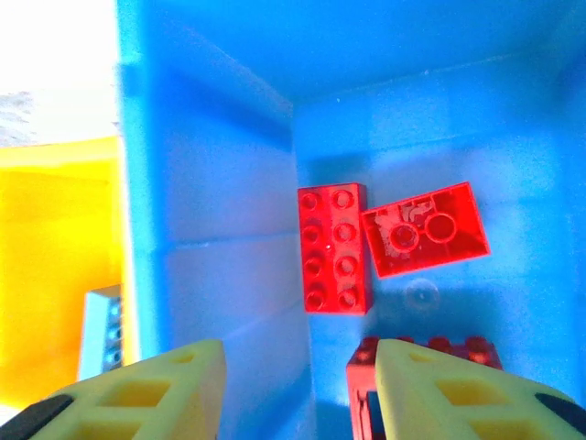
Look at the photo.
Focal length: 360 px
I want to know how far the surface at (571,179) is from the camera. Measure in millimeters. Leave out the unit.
147
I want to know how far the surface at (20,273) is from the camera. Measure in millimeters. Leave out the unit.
202
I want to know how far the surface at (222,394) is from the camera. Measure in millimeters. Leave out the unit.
90
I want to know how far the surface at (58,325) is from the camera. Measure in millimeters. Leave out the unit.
220
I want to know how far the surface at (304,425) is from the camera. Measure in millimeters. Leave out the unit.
188
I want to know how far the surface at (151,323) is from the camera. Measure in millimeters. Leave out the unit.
106
